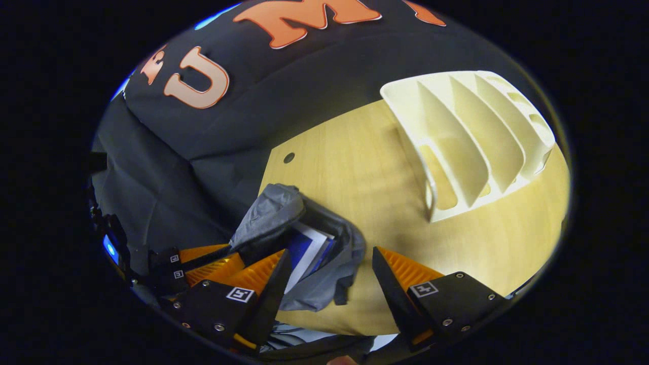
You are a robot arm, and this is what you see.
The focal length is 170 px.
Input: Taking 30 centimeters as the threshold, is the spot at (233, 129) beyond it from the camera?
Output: Yep.
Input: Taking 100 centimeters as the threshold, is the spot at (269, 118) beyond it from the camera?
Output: Nope.
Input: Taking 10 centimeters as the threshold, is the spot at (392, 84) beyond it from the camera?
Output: Yep.
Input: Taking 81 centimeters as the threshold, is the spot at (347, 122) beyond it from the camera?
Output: Nope.
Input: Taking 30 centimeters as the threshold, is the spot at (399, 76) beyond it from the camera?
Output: Yep.
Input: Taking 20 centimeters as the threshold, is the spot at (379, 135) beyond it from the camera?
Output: Yep.
